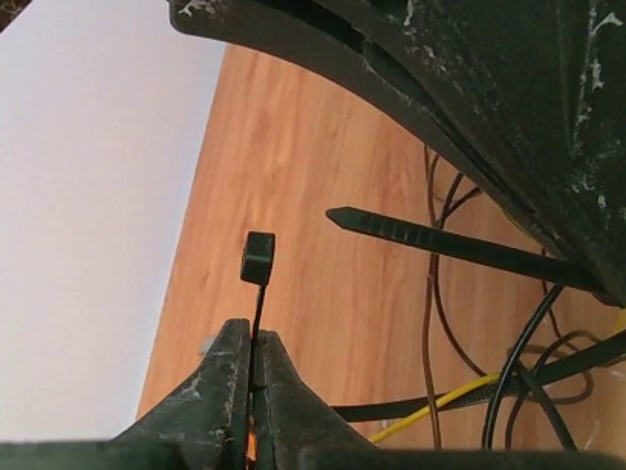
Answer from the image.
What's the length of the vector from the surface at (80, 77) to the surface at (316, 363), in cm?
Estimated: 45.1 cm.
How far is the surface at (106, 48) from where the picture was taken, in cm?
I'd say 68.2 cm.
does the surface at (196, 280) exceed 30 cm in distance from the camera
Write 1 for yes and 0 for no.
1
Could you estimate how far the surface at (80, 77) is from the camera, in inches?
Roughly 25.7 in from the viewpoint.
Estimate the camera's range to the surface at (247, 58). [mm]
697 mm.
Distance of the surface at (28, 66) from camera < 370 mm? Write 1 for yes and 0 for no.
0
